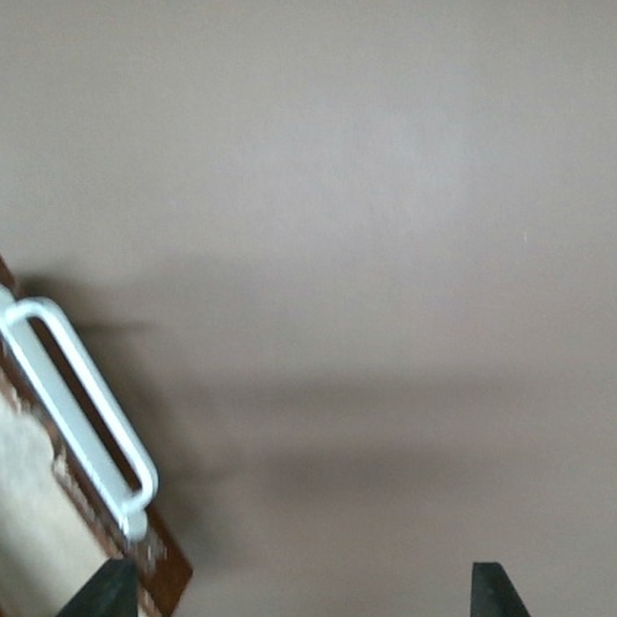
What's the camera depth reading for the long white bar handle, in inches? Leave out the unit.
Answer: 15.7
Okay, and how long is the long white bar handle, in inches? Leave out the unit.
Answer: 7.1
